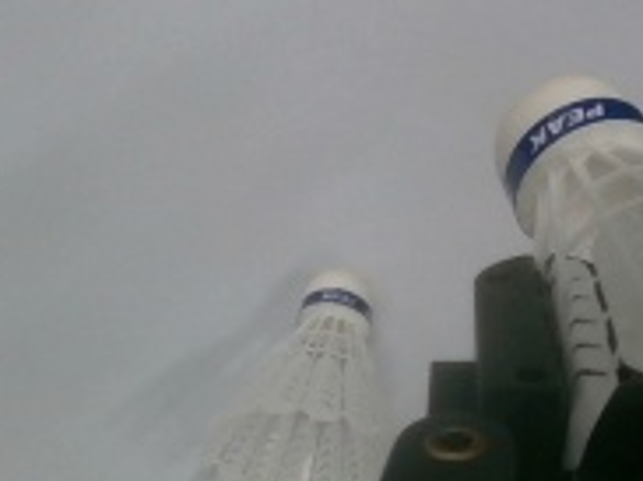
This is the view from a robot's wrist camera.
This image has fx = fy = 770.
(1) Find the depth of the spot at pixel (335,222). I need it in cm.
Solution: 31.1 cm, roughly.
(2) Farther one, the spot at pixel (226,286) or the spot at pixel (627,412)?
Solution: That's the spot at pixel (226,286).
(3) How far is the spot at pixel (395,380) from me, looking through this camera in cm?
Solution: Around 28.7 cm.
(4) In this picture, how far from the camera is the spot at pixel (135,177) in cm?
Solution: 30.3 cm from the camera.
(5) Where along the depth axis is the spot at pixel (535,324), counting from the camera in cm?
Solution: About 8.8 cm.
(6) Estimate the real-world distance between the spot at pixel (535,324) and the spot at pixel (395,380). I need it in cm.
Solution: It comes to 20.4 cm.
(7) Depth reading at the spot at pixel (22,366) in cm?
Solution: 26.7 cm from the camera.
